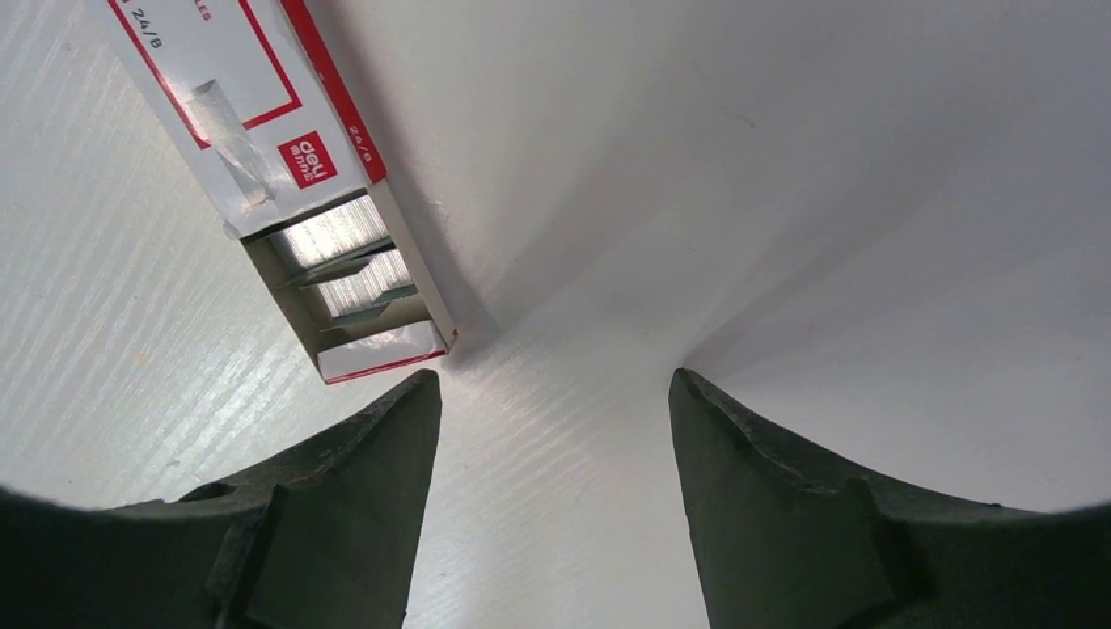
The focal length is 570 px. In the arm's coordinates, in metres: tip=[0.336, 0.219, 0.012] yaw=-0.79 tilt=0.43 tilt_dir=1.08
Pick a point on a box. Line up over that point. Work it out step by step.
Box: at (229, 64)
Where the gripper would land: (555, 372)
Gap right in the picture ≈ -0.065 m
Gap up in the picture ≈ 0.077 m
Picture right, in the arm's axes = (cos(yaw), sin(yaw)) = (cos(-0.79), sin(-0.79)) = (0.704, -0.710)
Picture up, in the arm's axes = (-sin(yaw), cos(yaw)) = (0.710, 0.704)
Move = gap right * picture right + gap up * picture up = -0.065 * (0.704, -0.710) + 0.077 * (0.710, 0.704) = (0.009, 0.100) m
New position = tip + move = (0.336, 0.219) + (0.009, 0.100) = (0.345, 0.319) m
Length of the move = sqrt(0.009^2 + 0.100^2) = 0.100 m
Lined up before the move (within 0.02 m)? 0.100 >= 0.02, so no
